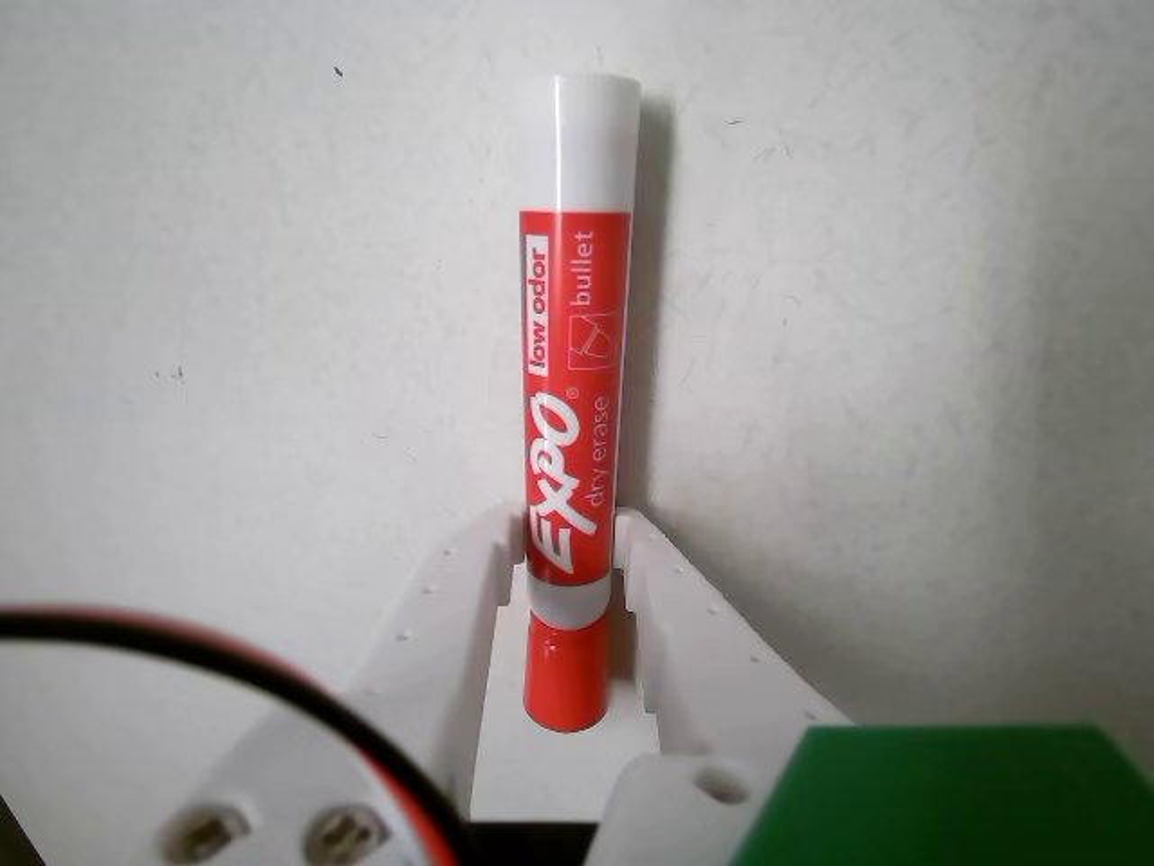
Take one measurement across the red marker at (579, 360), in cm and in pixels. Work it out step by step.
True size ~ 12.3 cm
Opposite edges: (579, 76), (579, 727)
Apparent size = 727 - 76 = 651 px
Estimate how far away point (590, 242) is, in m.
0.099
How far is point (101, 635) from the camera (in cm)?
18.6
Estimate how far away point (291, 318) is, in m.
0.130
